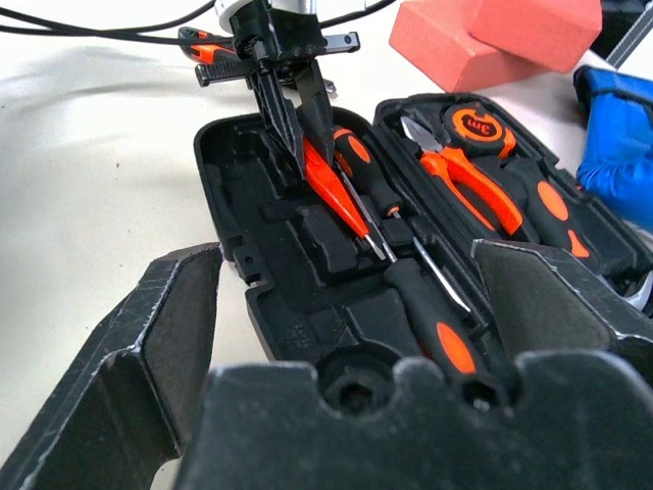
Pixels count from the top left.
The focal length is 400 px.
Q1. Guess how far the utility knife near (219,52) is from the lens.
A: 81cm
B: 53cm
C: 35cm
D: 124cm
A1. C

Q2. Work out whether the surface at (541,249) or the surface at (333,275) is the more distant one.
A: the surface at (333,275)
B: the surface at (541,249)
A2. A

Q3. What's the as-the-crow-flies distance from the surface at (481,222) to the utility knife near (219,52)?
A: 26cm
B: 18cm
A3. A

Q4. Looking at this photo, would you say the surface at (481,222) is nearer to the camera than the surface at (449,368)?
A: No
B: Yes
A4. A

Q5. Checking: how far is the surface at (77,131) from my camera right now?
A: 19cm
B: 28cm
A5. B

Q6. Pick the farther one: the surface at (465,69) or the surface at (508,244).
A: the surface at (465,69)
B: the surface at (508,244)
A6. A

